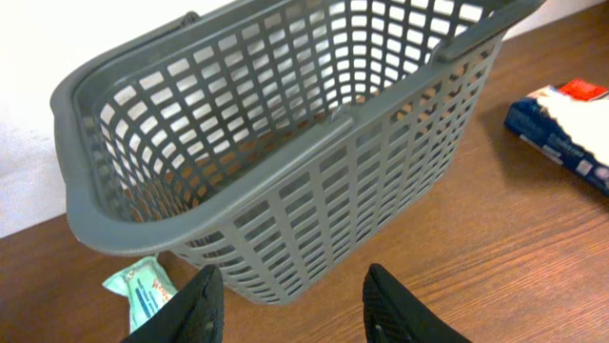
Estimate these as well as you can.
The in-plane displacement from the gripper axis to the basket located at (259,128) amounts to 72 mm to the left and 79 mm down.
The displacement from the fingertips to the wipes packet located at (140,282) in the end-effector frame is 229 mm to the left, 253 mm down and 244 mm forward.
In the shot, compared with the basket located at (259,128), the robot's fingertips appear lower.
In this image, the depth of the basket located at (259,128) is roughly 481 mm.
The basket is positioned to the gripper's left.
